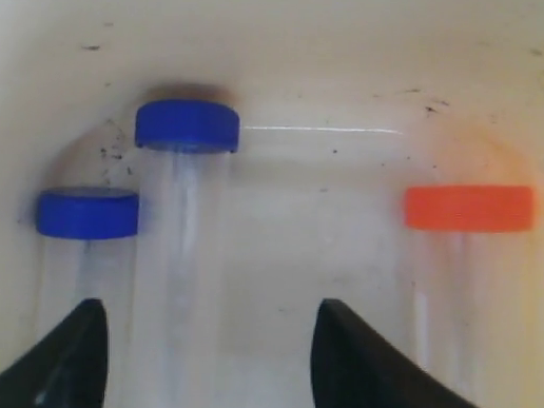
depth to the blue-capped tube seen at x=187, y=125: 16 centimetres.
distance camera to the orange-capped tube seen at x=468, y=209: 16 centimetres.
